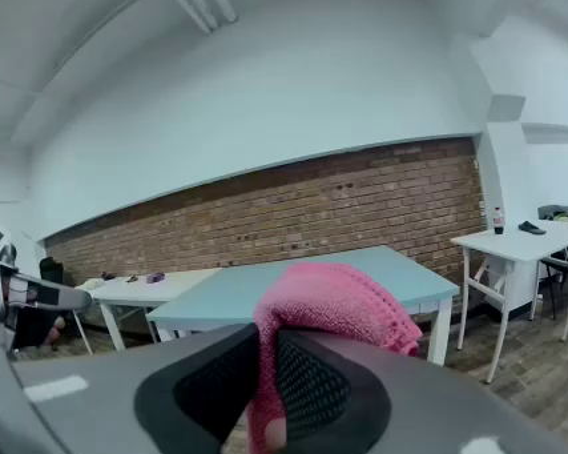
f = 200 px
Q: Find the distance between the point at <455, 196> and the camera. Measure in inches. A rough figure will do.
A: The camera is 47 inches from the point at <455, 196>.
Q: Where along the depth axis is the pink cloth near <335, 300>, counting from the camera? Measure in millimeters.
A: About 96 millimeters from the camera.
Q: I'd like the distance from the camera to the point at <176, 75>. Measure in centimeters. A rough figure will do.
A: It's about 132 centimeters away.
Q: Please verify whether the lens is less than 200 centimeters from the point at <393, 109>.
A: yes
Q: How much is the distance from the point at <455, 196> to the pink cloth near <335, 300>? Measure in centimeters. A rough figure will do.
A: approx 163 centimeters
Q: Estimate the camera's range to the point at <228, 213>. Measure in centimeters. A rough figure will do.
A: The depth is 147 centimeters.
